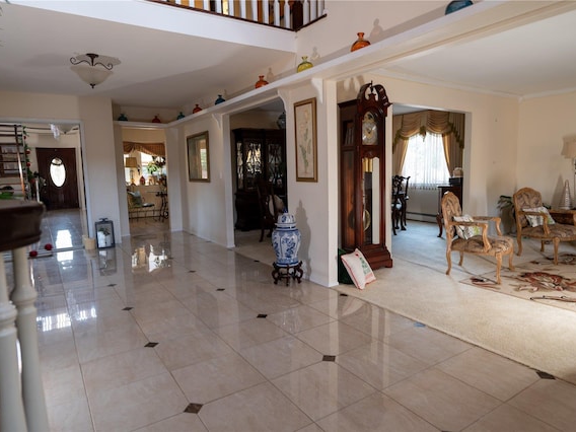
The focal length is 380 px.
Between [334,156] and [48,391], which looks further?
[334,156]

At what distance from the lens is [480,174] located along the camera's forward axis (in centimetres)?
669

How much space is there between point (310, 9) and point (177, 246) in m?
4.54

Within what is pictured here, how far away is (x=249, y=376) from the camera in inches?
103

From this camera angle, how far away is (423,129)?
8.87 m

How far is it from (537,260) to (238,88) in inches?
203

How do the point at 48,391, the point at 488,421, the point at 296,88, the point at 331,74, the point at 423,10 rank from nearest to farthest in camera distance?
the point at 488,421 → the point at 48,391 → the point at 423,10 → the point at 331,74 → the point at 296,88

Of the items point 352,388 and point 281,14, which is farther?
point 281,14

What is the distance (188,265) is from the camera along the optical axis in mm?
5725

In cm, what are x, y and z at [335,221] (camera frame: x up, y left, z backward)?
(-7, -55, -448)

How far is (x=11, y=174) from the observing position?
27.4 feet

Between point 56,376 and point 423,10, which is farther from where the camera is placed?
point 423,10

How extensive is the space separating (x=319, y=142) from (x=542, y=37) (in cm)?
254

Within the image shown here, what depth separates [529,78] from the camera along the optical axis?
18.8 feet

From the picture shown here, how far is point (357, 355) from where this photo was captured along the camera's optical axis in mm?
2843

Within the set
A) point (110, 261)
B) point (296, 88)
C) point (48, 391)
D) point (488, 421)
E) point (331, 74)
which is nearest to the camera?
point (488, 421)

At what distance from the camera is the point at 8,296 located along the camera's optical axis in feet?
2.78

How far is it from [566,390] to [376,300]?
6.02ft

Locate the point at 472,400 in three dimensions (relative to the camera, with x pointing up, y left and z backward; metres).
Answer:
(-1.10, -1.10, -2.27)

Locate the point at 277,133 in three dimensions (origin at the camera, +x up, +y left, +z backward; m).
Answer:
(1.84, 0.23, -8.56)

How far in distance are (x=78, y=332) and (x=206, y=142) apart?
14.8ft

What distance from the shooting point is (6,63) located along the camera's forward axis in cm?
498

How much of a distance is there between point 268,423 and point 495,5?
9.33 feet
